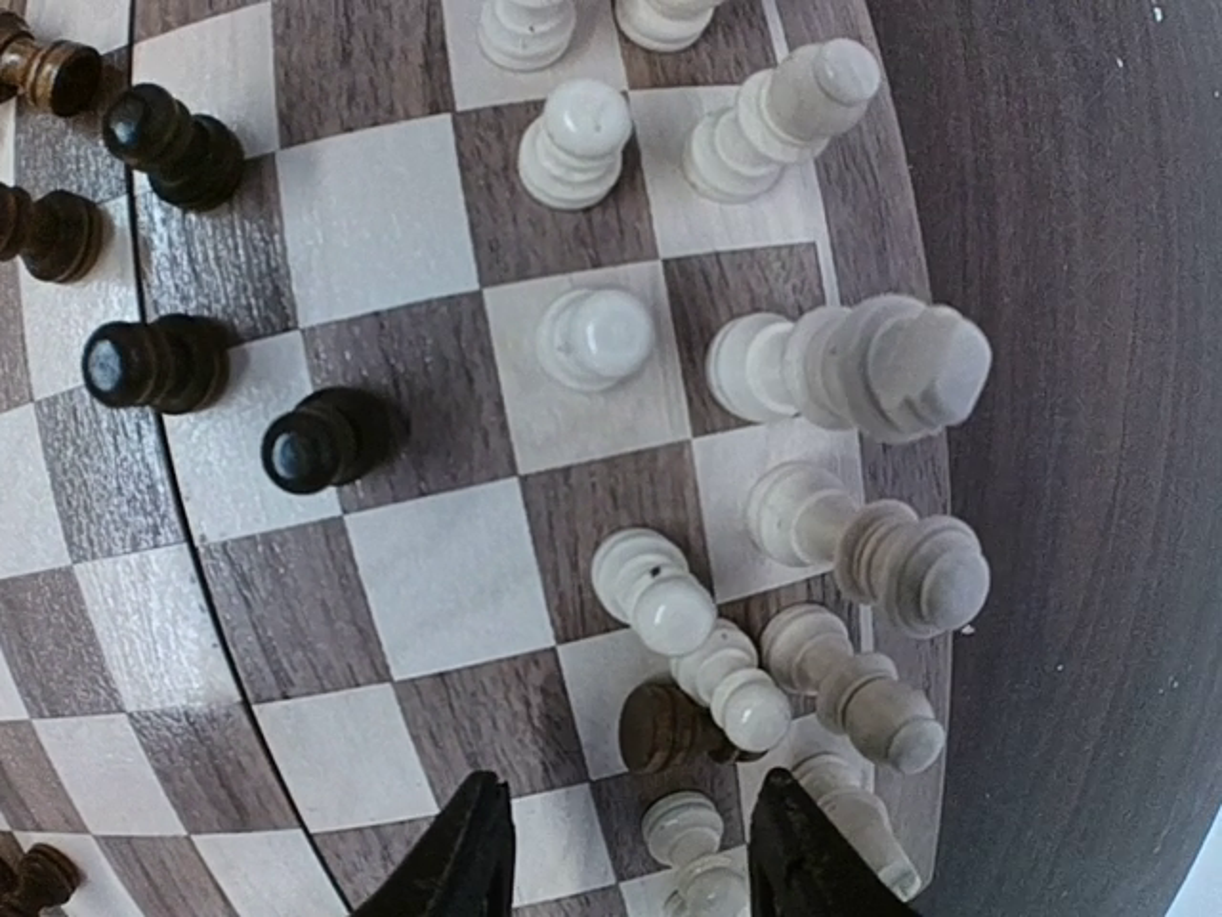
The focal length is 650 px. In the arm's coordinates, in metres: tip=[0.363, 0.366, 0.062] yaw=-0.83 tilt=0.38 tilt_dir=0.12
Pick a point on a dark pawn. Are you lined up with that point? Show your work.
Dark pawn: at (193, 157)
Where the gripper would land: (605, 739)
Error right in the picture ~ -0.062 m
Error up in the picture ~ 0.100 m
Picture right, in the arm's axes = (cos(yaw), sin(yaw)) = (cos(-0.83), sin(-0.83)) = (0.675, -0.738)
Picture up, in the arm's axes = (-sin(yaw), cos(yaw)) = (0.738, 0.675)
Move = error right * picture right + error up * picture up = -0.062 * (0.675, -0.738) + 0.100 * (0.738, 0.675) = (0.032, 0.113) m
Target = tip + move = (0.363, 0.366) + (0.032, 0.113) = (0.395, 0.479) m
Distance to move = sqrt(0.032**2 + 0.113**2) = 0.117 m
Lined up (within 0.02 m)? 0.117 >= 0.02, so no
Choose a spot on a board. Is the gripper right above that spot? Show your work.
Board: at (256, 677)
Where the gripper would land: (605, 739)
Error right in the picture ~ -0.063 m
Error up in the picture ~ 0.016 m
Picture right, in the arm's axes = (cos(yaw), sin(yaw)) = (cos(-0.83), sin(-0.83)) = (0.675, -0.738)
Picture up, in the arm's axes = (-sin(yaw), cos(yaw)) = (0.738, 0.675)
Move = error right * picture right + error up * picture up = -0.063 * (0.675, -0.738) + 0.016 * (0.738, 0.675) = (-0.031, 0.057) m
Target = tip + move = (0.363, 0.366) + (-0.031, 0.057) = (0.332, 0.423) m
Distance to move = sqrt((-0.031)**2 + 0.057**2) = 0.065 m
Lined up (within 0.02 m)? 0.065 >= 0.02, so no
